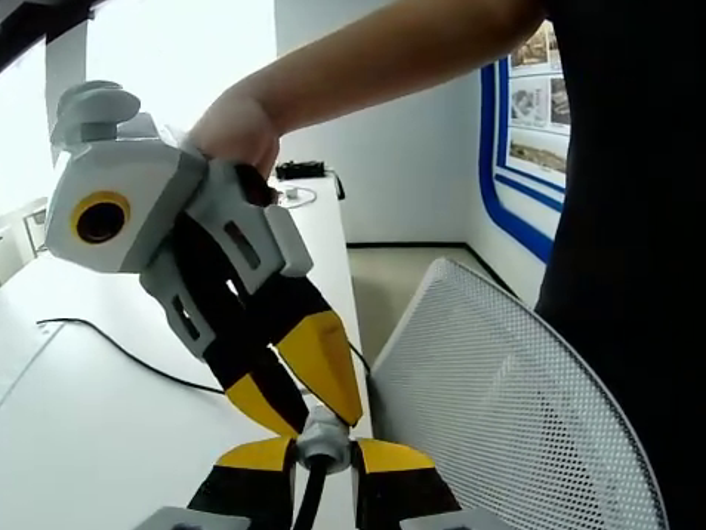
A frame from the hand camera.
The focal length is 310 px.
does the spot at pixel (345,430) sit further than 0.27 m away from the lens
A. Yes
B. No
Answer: B. No
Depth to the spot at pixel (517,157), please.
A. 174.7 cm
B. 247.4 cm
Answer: A. 174.7 cm
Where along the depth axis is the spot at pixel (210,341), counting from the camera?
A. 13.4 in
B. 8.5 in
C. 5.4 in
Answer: C. 5.4 in
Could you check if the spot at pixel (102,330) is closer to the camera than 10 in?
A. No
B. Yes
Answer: A. No
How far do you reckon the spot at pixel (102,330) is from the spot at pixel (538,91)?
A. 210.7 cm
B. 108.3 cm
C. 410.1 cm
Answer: A. 210.7 cm
